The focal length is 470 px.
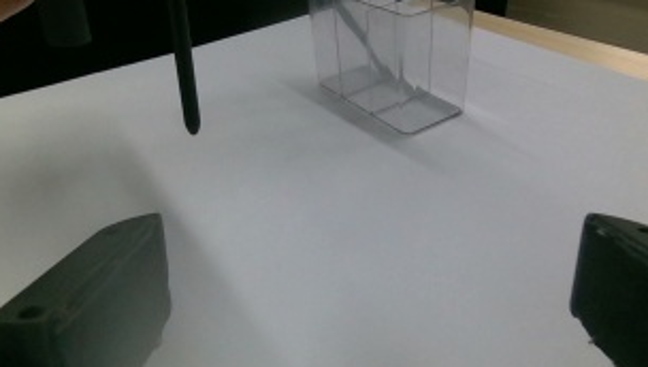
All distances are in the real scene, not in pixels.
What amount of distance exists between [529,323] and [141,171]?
26.6cm

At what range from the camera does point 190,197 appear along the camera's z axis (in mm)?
299

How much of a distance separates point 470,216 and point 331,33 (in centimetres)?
18.5

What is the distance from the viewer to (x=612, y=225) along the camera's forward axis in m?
0.081

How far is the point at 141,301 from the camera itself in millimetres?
72

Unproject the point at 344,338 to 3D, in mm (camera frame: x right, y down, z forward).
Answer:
(9, 68, 202)

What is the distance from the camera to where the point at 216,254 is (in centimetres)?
25.4

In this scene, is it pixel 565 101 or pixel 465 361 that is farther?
pixel 565 101

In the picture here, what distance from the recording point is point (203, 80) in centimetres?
45.5

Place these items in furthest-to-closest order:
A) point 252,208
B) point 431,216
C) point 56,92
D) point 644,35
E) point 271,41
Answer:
1. point 644,35
2. point 271,41
3. point 56,92
4. point 252,208
5. point 431,216

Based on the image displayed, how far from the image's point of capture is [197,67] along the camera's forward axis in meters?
0.484

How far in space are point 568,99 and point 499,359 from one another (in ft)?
0.790

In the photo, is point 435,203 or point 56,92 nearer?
point 435,203

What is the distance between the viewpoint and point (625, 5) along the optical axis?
1.308 metres

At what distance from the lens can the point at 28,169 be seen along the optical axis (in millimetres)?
353

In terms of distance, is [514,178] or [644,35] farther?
[644,35]

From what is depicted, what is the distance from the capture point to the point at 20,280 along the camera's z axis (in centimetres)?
25.4

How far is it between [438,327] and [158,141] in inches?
10.29

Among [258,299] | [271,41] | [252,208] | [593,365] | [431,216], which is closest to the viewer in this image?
[593,365]

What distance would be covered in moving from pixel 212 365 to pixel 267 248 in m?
0.073

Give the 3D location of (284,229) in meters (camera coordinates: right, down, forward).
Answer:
(-0.022, 0.026, 0.265)

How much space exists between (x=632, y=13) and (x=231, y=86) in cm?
134.5

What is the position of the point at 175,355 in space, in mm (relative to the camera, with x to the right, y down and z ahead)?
(-66, 77, 204)
